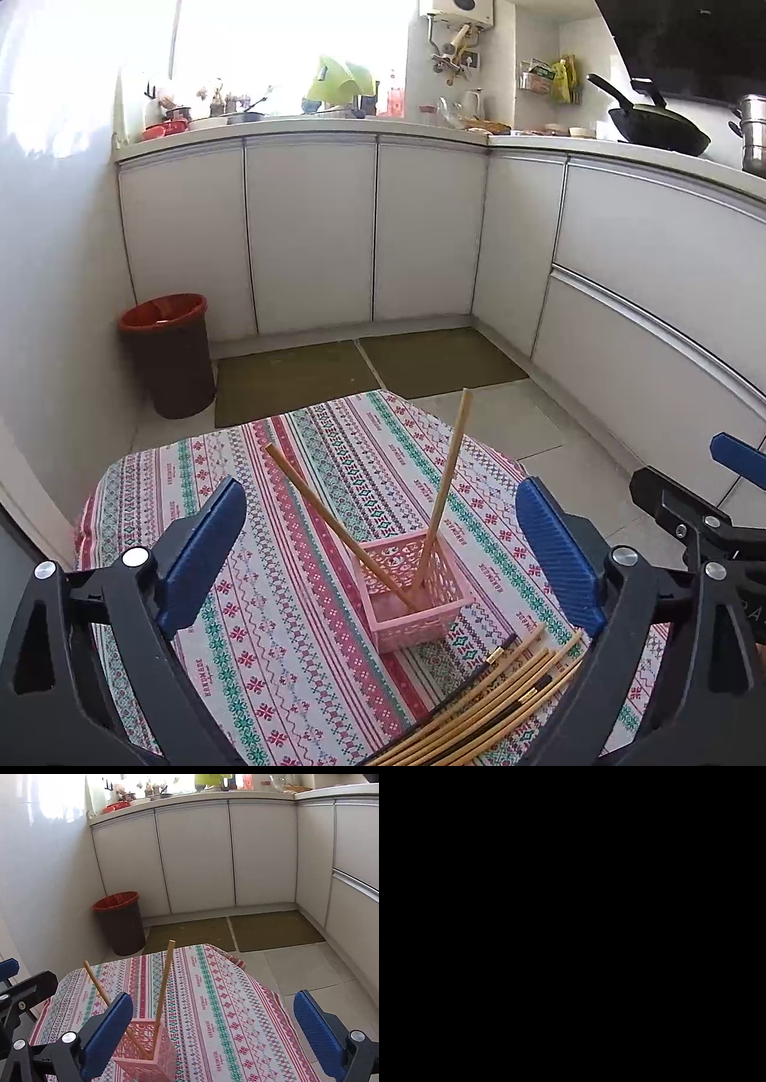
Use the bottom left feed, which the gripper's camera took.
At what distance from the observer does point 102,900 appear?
109.9 centimetres

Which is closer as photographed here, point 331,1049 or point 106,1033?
point 331,1049

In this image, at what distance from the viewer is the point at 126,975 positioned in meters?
0.529

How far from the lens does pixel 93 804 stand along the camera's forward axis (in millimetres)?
966

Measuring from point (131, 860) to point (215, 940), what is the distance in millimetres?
669

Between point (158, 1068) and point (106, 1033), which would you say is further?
point (158, 1068)

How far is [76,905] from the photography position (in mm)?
893

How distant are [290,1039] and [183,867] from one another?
3.351ft

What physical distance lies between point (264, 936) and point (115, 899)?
2.870ft

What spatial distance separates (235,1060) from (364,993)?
682mm

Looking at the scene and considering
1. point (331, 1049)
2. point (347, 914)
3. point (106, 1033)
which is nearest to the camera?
point (331, 1049)

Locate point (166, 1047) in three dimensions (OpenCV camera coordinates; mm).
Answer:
(-38, 173, 263)

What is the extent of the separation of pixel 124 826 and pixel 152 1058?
1.119 metres

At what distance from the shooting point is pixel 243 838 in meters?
1.032

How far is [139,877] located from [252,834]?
0.693 metres

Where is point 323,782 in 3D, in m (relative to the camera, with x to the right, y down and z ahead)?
(0.902, -1.072, 0.947)

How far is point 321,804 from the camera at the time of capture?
661 mm

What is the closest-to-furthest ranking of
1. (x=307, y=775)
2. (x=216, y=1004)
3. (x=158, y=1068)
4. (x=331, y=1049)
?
(x=331, y=1049), (x=158, y=1068), (x=216, y=1004), (x=307, y=775)

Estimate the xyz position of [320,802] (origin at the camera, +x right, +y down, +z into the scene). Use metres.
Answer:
(0.575, -0.598, 0.667)

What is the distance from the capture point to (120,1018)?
0.308 feet

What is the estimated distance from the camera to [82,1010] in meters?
0.437

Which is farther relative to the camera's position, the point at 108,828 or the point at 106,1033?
the point at 108,828

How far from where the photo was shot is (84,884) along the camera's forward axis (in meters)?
0.978
